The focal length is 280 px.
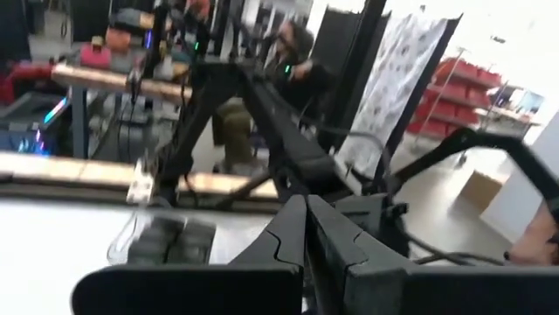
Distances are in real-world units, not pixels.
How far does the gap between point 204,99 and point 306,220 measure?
1.477ft

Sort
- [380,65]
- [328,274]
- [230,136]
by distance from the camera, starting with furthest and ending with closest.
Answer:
[380,65] → [230,136] → [328,274]

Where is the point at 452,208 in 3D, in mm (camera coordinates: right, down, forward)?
(1989, 561, 3256)

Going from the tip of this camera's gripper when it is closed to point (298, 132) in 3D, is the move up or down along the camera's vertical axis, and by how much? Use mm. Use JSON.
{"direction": "up", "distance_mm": 56}

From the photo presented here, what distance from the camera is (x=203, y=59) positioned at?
0.453 m

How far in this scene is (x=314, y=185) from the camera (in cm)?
34.0

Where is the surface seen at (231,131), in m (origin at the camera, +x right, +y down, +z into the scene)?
(-0.372, -0.210, 2.095)

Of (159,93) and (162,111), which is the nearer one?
(159,93)

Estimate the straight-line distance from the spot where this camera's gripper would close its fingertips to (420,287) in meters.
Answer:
0.074

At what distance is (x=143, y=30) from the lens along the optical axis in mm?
2562

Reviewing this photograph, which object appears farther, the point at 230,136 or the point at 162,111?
the point at 162,111

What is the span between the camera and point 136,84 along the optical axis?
4.920 ft

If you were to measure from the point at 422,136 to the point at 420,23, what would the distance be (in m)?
2.480

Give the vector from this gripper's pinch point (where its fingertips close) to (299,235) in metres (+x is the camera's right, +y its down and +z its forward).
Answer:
(-0.006, 0.000, -0.039)

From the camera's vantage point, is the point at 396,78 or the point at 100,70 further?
the point at 396,78

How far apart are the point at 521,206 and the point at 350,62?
124.28 inches

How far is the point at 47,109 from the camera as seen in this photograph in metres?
1.648

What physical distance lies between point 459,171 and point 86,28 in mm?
5423

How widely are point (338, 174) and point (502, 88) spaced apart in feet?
17.507

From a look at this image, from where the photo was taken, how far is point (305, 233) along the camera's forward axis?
0.077 metres

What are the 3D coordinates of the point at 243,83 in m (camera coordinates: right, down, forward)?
(-0.057, -0.114, 0.423)

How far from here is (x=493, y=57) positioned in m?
4.316

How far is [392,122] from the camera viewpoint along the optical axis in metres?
2.821

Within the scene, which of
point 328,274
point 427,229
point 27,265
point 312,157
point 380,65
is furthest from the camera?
point 380,65

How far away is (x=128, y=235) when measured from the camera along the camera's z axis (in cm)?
58.7

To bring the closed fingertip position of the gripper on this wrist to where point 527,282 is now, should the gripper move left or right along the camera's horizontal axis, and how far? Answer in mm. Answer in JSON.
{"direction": "right", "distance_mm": 20}

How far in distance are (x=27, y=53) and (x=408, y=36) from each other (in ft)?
12.195
